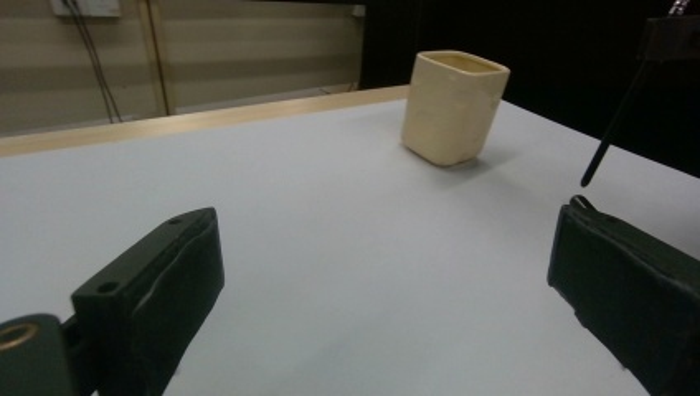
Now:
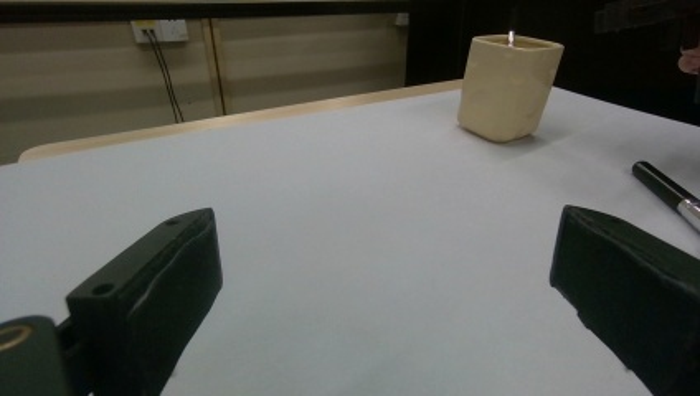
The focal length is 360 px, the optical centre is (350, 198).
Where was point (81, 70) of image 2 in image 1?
out of view
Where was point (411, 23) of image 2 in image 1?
[368, 15]
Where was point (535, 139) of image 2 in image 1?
[479, 162]
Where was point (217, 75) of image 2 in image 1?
[156, 57]
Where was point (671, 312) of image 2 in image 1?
on the gripper
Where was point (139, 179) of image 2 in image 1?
[8, 210]
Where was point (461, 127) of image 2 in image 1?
[405, 147]
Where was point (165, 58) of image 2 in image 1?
[92, 35]
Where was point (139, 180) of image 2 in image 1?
[8, 213]
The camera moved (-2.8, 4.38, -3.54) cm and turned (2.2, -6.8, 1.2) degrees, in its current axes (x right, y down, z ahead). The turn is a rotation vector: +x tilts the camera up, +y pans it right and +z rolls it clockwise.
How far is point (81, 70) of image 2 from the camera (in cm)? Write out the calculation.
In image 1: out of view, so can't triangulate
Estimated depth ≈ 117.8 cm
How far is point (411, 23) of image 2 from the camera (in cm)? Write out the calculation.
In image 1: (368, 15)
Lens distortion: small
With the camera's turn undone = (368, 15) rotated by (-2.2, 6.8, -1.2) degrees = (407, 29)
Parallax in y = 29 - 23 = 6 px, too small to triangulate
Estimated depth ≈ 153.9 cm
